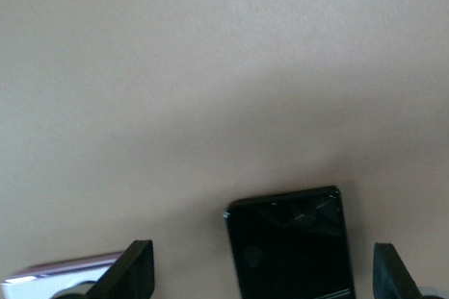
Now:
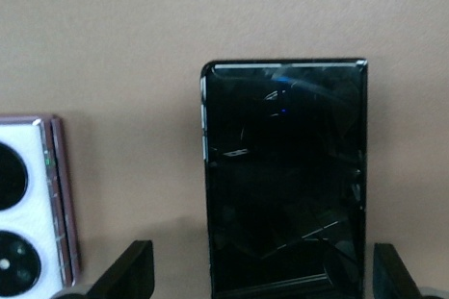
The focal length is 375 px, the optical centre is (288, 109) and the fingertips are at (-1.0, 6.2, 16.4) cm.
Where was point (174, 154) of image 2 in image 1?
[213, 272]
